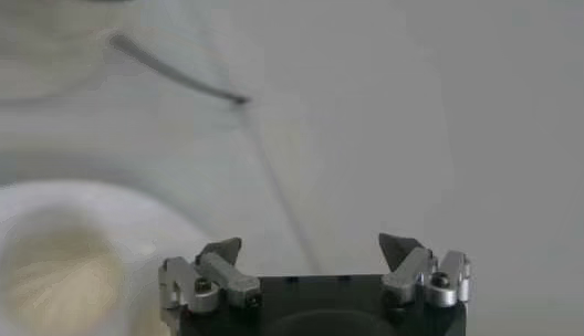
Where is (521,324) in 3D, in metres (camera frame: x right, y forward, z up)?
(0.256, 0.395, -0.174)

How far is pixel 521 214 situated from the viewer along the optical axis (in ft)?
1.265

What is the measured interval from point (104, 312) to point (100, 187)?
0.108 m

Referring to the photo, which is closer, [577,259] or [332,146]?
[577,259]

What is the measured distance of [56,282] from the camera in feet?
0.955

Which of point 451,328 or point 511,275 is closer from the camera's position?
point 451,328

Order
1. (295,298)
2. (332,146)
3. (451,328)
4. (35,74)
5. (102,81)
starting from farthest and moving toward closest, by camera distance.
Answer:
(332,146), (102,81), (35,74), (295,298), (451,328)

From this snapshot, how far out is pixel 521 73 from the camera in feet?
1.230

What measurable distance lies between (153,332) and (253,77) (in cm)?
39.5

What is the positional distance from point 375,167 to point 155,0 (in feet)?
1.469

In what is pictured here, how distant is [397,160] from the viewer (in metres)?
0.460

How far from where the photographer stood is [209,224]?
1.445 ft

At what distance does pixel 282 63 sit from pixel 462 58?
0.835 feet

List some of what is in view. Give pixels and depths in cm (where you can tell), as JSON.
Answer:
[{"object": "thin dark cable", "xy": [178, 72]}, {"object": "baozi", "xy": [56, 275], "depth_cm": 29.4}]

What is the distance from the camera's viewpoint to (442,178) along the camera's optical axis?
43.0 centimetres

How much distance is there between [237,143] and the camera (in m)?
0.562

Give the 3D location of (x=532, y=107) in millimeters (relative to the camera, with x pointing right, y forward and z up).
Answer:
(253, 372, 63)

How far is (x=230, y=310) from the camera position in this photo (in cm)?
14.9
